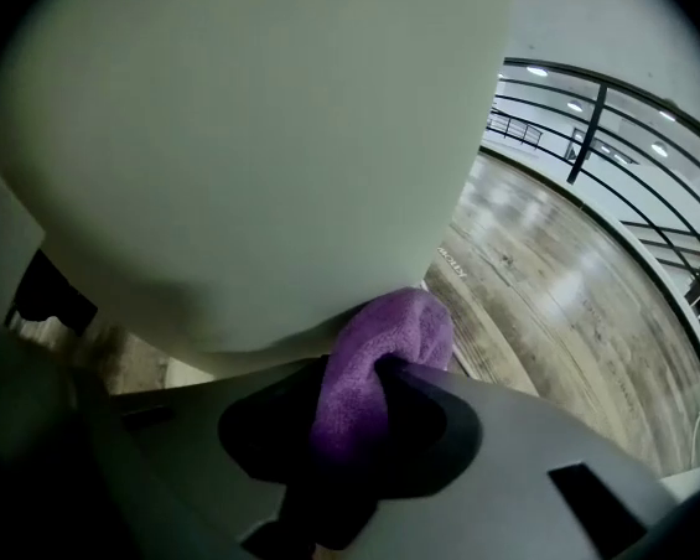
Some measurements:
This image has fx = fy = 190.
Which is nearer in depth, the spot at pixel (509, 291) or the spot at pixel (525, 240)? spot at pixel (509, 291)
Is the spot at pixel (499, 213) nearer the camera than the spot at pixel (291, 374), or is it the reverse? spot at pixel (291, 374)
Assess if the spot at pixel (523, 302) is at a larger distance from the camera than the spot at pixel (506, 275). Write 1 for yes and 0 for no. 0
